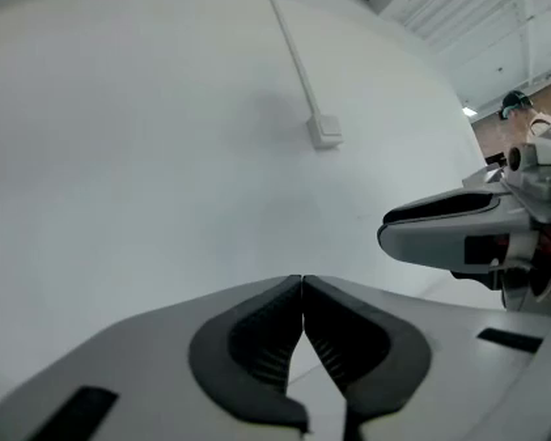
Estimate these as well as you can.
Pixel (215, 288) has a depth from the camera of 38.9 centimetres.
In the real scene, pixel (215, 288) and pixel (301, 264) are separated by 19.2 centimetres, point to point.
In the comparison between pixel (337, 105) and pixel (241, 253), the closer to the camera is pixel (241, 253).
Pixel (378, 131) lies at roughly 61.4 centimetres from the camera.
In terms of distance to the camera, between pixel (206, 199) and pixel (301, 264) the larger belongs to pixel (301, 264).
Pixel (241, 253) and pixel (206, 199) are 13.0 centimetres apart.
The picture puts pixel (310, 233) at a depth of 47.3 centimetres.
